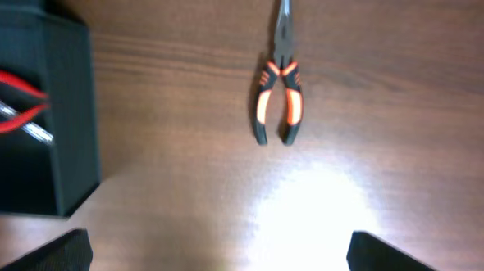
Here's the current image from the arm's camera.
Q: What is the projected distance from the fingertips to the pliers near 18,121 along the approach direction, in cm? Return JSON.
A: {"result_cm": 20.1}
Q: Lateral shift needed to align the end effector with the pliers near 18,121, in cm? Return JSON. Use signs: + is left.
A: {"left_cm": 22.2}
